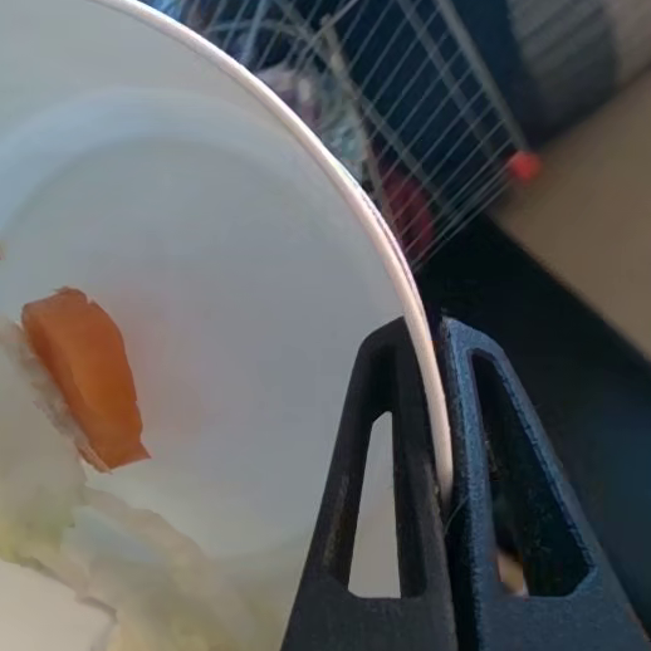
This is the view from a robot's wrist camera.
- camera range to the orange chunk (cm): 15.4
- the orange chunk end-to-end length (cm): 3.7
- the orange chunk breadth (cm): 1.4
